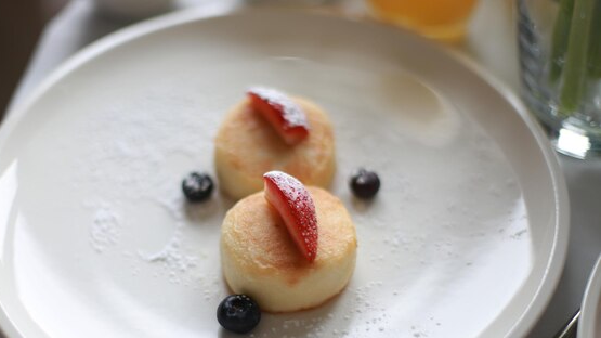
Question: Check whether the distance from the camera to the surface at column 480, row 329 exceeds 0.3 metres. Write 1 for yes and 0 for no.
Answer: 1

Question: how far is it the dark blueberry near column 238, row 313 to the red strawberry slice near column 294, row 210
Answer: 0.048 metres.

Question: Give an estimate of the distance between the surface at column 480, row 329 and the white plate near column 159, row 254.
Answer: 0.145 metres.

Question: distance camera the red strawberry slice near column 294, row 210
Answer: 0.502 metres.

